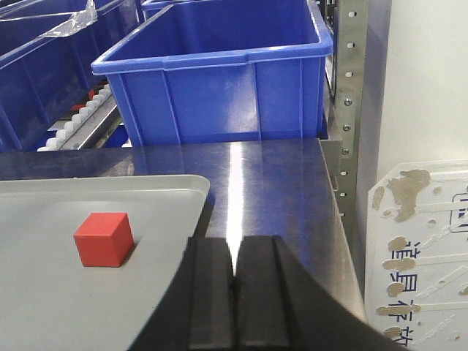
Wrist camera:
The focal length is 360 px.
If someone accidentally deleted half the image and the red block at (103, 238) survived, which half went, right or left?
Right
With x growing to the right, is centre_x minus the tray at (61, 305)'s x greater than zero?
Yes
